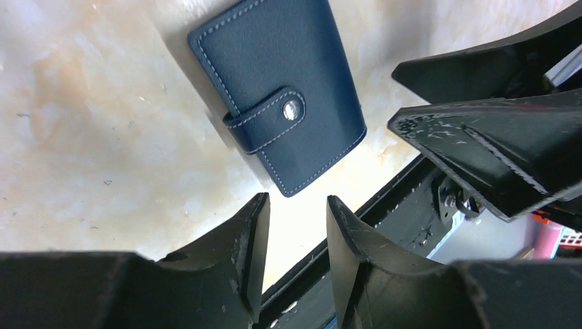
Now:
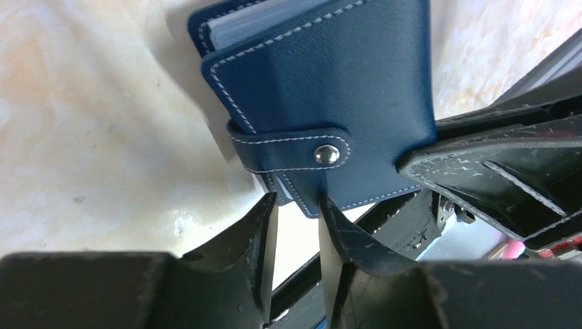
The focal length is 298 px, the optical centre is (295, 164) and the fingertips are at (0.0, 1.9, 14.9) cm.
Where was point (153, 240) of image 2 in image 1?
[167, 220]
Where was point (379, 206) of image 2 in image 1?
[378, 202]
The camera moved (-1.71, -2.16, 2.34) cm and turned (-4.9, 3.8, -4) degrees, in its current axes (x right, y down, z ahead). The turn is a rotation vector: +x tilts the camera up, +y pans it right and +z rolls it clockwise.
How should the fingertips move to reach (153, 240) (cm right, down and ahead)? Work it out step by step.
Match in image 1: (167, 220)
Lens distortion: small
Corrected for the turn = (167, 220) rotated by (4.9, -3.8, 4) degrees = (142, 185)
Shift in y = 185 - 240 = -55 px
Pixels from centre = 185 - 164 = 21 px
Depth = (focal length × move down - pixels from centre × move ahead) / shift = (298 × (-2.16) - 21 × 2.34) / (-55) = (-643.68 - 49.14) / (-55) = -692.82 / (-55) = 12.6 cm
Right of the camera = (x - centre x) × depth / focal length = (153 - 295) × 12.6 / 298 = -6.0 cm
Down from the camera = (y - centre y) × depth / focal length = (240 - 164) × 12.6 / 298 = 3.2 cm
From the fingertips = (right, down, depth) - fingertips = (-6.0, 3.2, 12.6) - (0.0, 1.9, 14.9) = (-6.0, 1.3, -2.3) cm
Is that point where the fingertips would close? no
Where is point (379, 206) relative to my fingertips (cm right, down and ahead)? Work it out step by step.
Match in image 1: (378, 202)
Lens distortion: small
Corrected for the turn = (378, 202) rotated by (4.9, -3.8, 4) degrees = (355, 181)
Shift in y = 181 - 206 = -25 px
Pixels from centre = 181 - 164 = 17 px
Depth = (focal length × move down - pixels from centre × move ahead) / shift = (298 × (-2.16) - 17 × 2.34) / (-25) = (-643.68 - 39.78) / (-25) = -683.46 / (-25) = 27.3 cm
Right of the camera = (x - centre x) × depth / focal length = (379 - 295) × 27.3 / 298 = 7.7 cm
Down from the camera = (y - centre y) × depth / focal length = (206 - 164) × 27.3 / 298 = 3.8 cm
From the fingertips = (right, down, depth) - fingertips = (7.7, 3.8, 27.3) - (0.0, 1.9, 14.9) = (7.7, 1.9, 12.4) cm
Is that point where the fingertips would close? no
